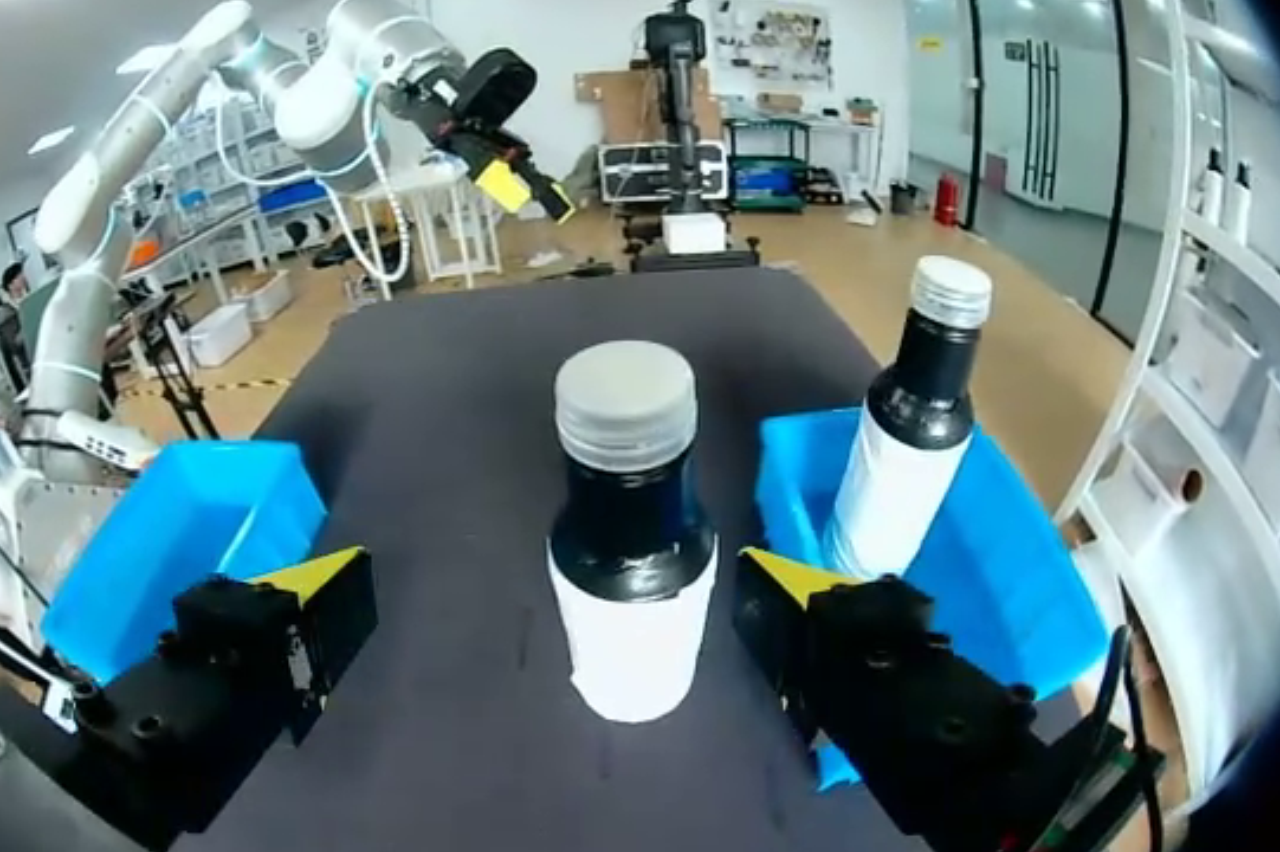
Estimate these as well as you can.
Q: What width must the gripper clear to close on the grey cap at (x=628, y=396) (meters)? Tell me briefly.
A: 0.038m or so.
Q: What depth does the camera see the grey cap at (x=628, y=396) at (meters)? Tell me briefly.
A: Its depth is about 0.132m.
